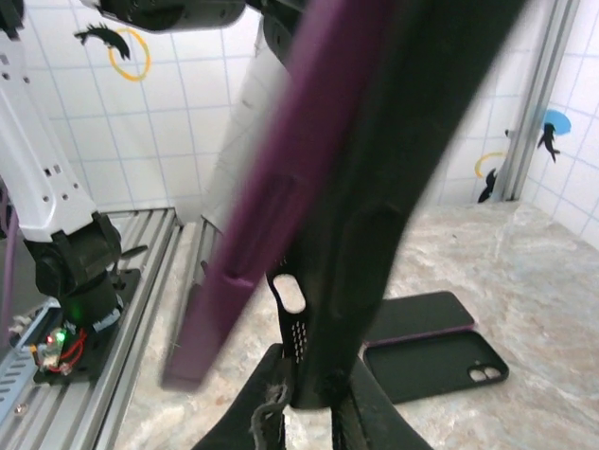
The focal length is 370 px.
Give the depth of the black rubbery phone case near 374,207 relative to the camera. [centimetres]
5.5 cm.
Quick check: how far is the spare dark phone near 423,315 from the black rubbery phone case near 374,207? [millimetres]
460 mm.
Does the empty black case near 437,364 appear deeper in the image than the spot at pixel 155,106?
No.
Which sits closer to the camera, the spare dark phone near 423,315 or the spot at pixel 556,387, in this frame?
The spot at pixel 556,387.
